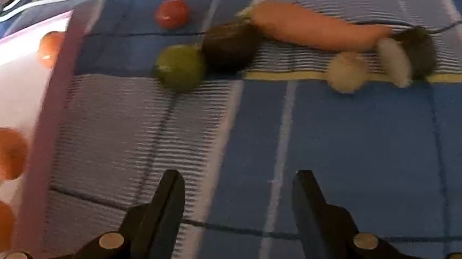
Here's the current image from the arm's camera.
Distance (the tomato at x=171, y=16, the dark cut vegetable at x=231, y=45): 3 inches
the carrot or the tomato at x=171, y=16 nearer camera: the carrot
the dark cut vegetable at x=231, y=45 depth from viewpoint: 9 inches
